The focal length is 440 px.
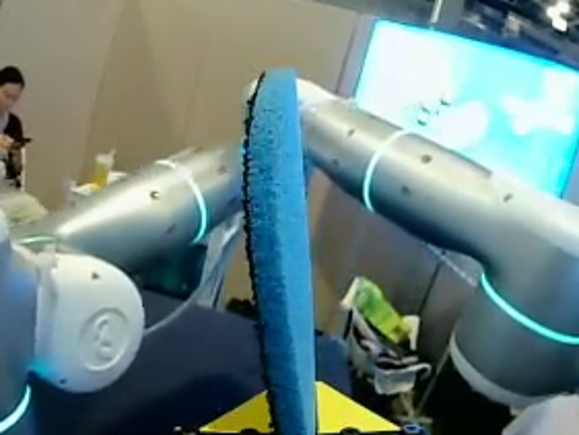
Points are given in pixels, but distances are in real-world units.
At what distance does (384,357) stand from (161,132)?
1797 millimetres

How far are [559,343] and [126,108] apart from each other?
2691 mm

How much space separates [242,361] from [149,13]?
230.2 centimetres

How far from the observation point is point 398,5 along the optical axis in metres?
6.034

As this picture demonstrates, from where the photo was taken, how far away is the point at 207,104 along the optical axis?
95.53 inches

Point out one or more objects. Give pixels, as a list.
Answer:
- insole [281, 250]

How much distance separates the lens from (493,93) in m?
1.641

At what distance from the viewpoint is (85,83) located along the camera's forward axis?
2471mm

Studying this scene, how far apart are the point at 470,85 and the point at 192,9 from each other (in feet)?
5.405

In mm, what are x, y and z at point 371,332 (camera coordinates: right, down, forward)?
(335, 472, 1716)

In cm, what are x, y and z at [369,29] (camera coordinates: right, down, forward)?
(41.7, -98.8, 211.9)

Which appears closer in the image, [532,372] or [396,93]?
[532,372]

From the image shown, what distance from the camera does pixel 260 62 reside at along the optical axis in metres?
2.306

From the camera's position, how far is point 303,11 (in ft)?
7.171

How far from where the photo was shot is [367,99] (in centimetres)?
203.3

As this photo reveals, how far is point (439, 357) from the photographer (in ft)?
6.824

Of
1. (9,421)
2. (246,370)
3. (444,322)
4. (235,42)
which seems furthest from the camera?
(235,42)

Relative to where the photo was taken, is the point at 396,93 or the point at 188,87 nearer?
the point at 396,93
